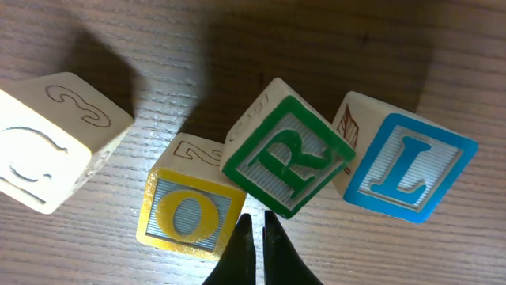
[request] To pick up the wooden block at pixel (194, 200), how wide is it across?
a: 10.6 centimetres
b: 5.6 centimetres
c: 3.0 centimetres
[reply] c
